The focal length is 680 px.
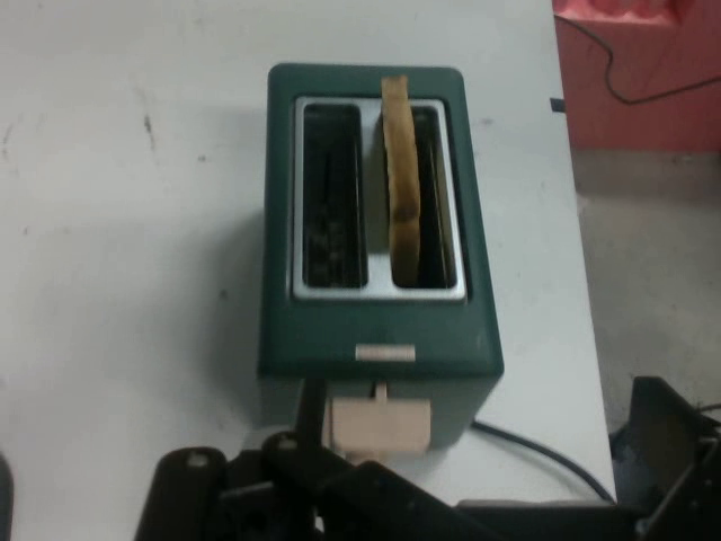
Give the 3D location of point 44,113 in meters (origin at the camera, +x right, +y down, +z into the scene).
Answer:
(-0.275, -0.136, 0.598)

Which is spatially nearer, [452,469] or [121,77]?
[452,469]

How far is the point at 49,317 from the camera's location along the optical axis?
504 mm

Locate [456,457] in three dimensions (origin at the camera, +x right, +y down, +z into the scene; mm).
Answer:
(67, 131, 479)

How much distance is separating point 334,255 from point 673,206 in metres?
1.021

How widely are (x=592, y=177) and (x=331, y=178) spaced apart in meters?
0.956

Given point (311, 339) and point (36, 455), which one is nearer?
point (311, 339)

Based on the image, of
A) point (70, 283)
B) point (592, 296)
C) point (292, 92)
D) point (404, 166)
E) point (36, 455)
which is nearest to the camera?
point (404, 166)

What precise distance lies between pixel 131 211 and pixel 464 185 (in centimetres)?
29.3

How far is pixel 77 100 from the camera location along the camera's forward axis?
60.7 centimetres

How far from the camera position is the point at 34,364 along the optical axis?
0.486 meters

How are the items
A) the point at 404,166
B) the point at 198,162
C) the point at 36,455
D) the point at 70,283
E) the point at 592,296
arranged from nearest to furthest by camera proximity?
the point at 404,166 < the point at 36,455 < the point at 70,283 < the point at 198,162 < the point at 592,296

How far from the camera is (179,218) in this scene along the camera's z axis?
0.556 m

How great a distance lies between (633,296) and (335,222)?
864mm

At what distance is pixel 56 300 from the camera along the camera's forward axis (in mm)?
512

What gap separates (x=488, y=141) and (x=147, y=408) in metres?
0.368

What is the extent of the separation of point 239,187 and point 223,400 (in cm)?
18.6

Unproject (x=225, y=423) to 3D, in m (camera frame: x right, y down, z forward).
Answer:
(-0.094, 0.107, 0.476)

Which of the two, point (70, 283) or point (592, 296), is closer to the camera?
point (70, 283)

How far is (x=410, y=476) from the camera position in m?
0.470

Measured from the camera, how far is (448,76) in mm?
436

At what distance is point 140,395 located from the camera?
0.481 metres

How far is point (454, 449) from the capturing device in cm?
48.1
